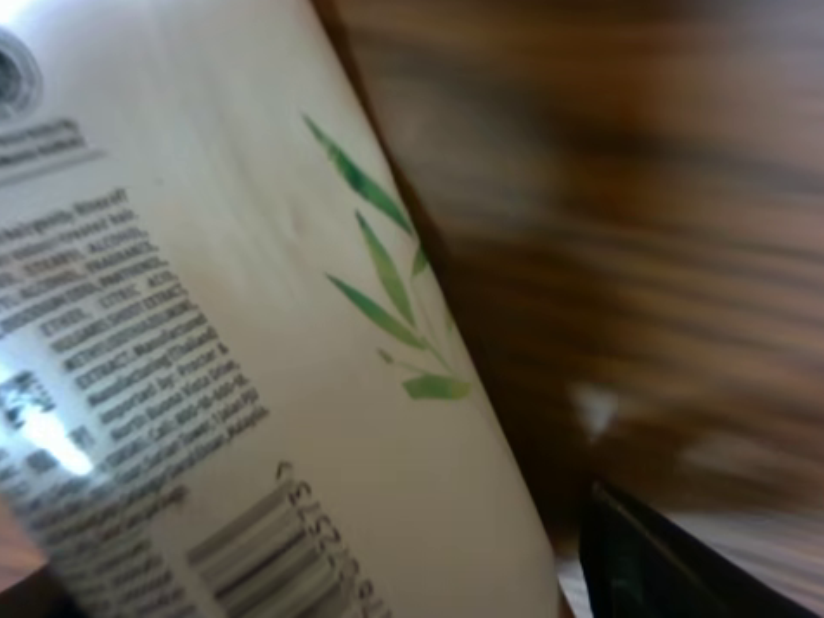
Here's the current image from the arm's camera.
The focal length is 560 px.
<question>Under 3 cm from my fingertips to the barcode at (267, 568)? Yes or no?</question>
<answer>no</answer>
